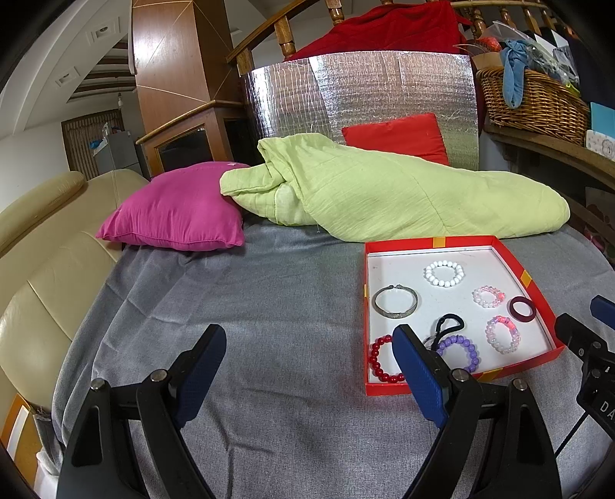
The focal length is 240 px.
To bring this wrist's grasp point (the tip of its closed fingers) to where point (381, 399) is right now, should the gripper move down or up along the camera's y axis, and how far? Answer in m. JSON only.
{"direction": "down", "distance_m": 0.106}

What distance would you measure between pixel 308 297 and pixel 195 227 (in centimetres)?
30.7

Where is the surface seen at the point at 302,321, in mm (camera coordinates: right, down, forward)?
(-7, 82, 326)

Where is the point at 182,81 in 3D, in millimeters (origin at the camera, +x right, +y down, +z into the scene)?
(-501, -734, 634)

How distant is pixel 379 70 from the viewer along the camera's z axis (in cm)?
69.4

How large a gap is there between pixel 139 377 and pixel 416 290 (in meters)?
0.454

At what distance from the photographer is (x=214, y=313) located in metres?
0.377

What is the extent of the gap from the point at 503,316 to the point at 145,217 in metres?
0.706

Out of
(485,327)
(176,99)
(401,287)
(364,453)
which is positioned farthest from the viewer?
(176,99)

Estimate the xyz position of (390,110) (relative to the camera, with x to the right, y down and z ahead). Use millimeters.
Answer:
(349, -643, 792)

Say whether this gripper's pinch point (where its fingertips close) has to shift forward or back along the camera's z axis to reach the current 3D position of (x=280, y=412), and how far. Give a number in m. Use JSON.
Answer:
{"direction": "forward", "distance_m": 0.084}

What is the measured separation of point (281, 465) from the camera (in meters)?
0.165

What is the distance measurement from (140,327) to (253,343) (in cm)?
27.6

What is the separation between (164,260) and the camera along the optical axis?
1.634 feet

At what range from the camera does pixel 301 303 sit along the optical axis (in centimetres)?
35.7

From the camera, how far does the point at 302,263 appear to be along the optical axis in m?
0.454

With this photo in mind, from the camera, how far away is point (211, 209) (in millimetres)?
491

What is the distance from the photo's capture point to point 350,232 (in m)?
0.460

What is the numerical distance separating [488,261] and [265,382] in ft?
1.335

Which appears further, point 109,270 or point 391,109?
point 391,109

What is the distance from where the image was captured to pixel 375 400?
8.16 inches

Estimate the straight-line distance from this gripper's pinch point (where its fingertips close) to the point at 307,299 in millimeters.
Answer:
233

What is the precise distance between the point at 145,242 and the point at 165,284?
124 mm

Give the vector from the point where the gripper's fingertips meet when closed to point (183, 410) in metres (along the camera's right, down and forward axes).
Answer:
(-0.039, 0.012, -0.074)

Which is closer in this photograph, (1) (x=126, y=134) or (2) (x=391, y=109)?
(2) (x=391, y=109)

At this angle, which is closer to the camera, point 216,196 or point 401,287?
point 401,287

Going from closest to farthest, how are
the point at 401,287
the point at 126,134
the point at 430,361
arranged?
the point at 430,361
the point at 401,287
the point at 126,134
